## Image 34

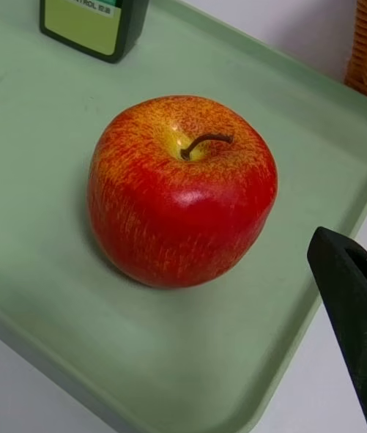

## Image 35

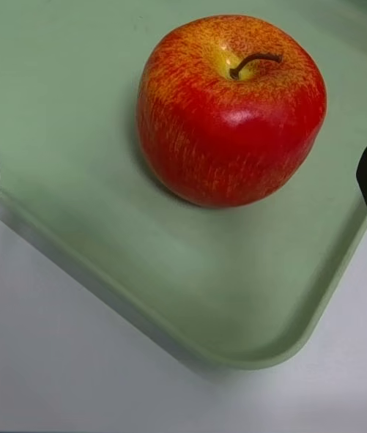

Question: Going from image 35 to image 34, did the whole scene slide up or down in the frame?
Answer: Down.

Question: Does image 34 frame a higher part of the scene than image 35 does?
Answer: Yes.

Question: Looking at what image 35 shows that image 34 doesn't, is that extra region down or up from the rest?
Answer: Down.

